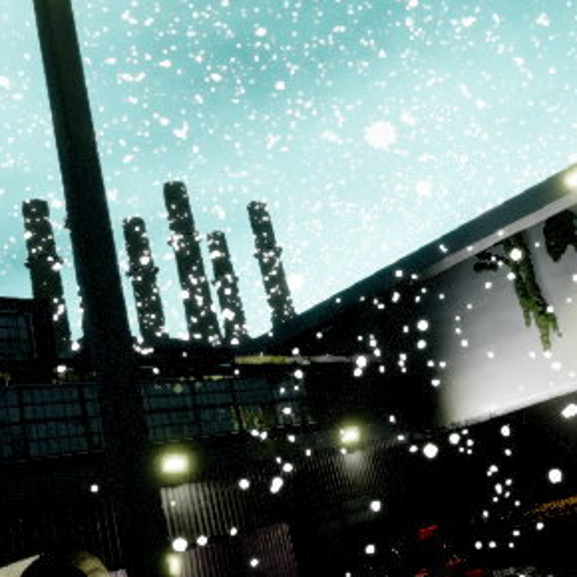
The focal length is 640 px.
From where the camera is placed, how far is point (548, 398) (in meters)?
22.1

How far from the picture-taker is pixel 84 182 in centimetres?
424

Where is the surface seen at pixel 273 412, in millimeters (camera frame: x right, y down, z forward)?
(-321, 3404, 17253)

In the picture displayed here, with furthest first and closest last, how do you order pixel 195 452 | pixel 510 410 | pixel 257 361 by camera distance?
1. pixel 510 410
2. pixel 257 361
3. pixel 195 452

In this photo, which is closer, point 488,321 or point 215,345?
point 488,321

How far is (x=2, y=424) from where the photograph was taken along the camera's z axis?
12.9 metres

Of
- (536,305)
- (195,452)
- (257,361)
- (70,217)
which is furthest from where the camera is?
(536,305)

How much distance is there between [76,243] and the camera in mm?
4167

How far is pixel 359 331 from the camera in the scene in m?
24.0

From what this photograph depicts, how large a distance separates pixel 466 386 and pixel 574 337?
405 cm

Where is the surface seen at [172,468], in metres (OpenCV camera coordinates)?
(-2.47, 4.01, 14.34)

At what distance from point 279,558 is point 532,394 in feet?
29.3

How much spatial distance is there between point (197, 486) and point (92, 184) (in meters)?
11.7

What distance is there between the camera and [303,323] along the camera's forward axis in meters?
24.7

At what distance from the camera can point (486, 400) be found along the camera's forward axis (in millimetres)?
19766

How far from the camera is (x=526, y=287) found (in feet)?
62.4

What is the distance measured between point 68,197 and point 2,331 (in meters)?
13.8

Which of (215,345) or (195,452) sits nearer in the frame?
(195,452)

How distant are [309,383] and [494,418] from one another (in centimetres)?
941

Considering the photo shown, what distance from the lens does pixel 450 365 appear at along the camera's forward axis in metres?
20.9

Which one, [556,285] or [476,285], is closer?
[556,285]

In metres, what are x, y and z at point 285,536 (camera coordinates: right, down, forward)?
(-0.02, 6.27, 15.86)

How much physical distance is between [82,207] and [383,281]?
1846 centimetres
